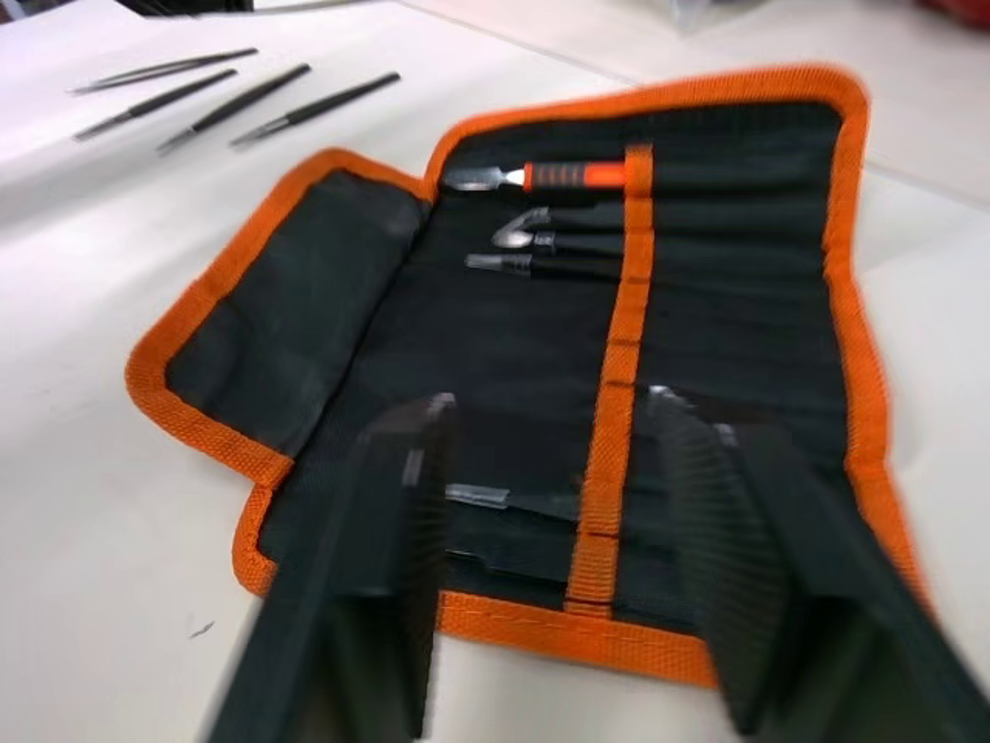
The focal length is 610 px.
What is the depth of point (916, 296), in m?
0.193
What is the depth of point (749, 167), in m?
0.214
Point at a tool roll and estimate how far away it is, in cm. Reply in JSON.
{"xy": [342, 310], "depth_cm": 20.6}
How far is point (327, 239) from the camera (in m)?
0.217
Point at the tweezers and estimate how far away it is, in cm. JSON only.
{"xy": [194, 62], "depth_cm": 42.0}
